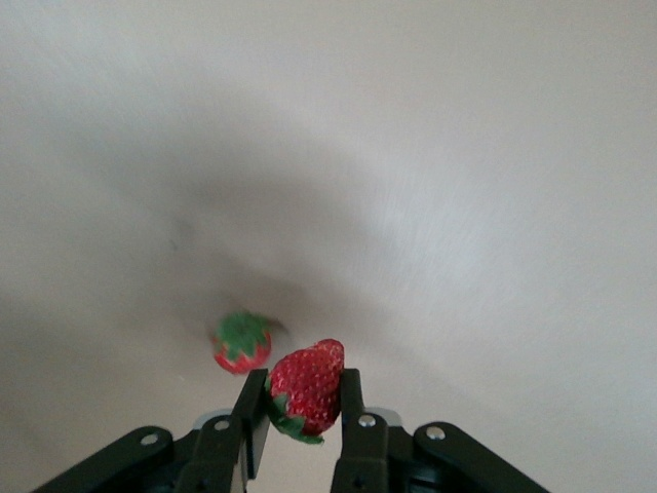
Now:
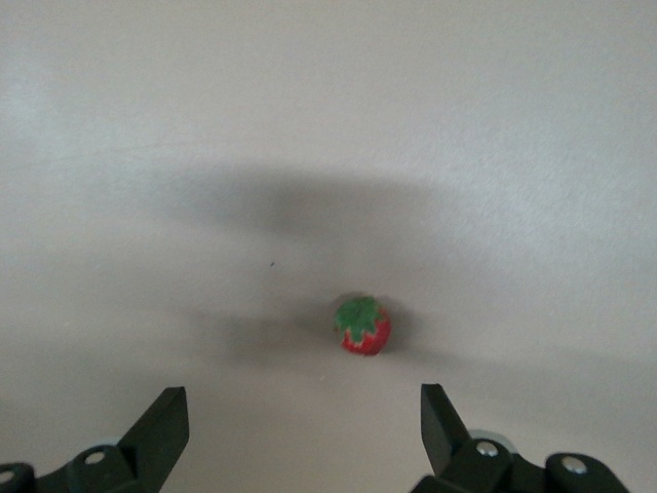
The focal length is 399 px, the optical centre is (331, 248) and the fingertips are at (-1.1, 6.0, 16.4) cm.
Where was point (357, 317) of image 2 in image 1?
[240, 334]
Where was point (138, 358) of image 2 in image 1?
out of view
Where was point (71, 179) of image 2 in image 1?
out of view
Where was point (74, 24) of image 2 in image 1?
out of view
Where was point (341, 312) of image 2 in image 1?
[225, 323]
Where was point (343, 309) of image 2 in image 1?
[228, 320]
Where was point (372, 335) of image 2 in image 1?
[248, 357]
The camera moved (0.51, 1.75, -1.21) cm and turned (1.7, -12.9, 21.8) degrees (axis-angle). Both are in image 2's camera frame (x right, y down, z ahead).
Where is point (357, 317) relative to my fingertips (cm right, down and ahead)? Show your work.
Match in image 1: (240, 334)
Lens distortion: small
Without the rotation = (240, 334) rotated by (-1.7, 12.9, -21.8) degrees = (369, 355)
Disparity in y = 355 - 317 = 38 px
Pixels from centre = 355 - 248 = 107 px
Depth = (focal length * move down - pixels from centre * move ahead) / disparity = (399 * 1.75 - 107 * (-1.21)) / 38 = (698.25 - (-129.47)) / 38 = 827.72 / 38 = 21.8 cm
Right of the camera = (x - centre x) * depth / focal length = (357 - 331) * 21.8 / 399 = 1.4 cm
Down from the camera = (y - centre y) * depth / focal length = (317 - 248) * 21.8 / 399 = 3.8 cm
Offset = (right, down, depth) - fingertips = (1.4, 3.8, 21.8) - (-1.1, 6.0, 16.4) = (2.5, -2.2, 5.4) cm
Would closing now pinch that exact spot? no
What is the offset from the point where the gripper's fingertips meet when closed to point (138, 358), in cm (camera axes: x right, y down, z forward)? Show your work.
Match in image 1: out of view, so can't triangulate
Depth by eye ≈ 27.3 cm
Right of the camera ≈ -13.4 cm
Down from the camera ≈ 7.7 cm
Offset = (right, down, depth) - fingertips = (-13.4, 7.7, 27.3) - (-1.1, 6.0, 16.4) = (-12.3, 1.7, 10.9) cm
Would closing now pinch that exact spot? no
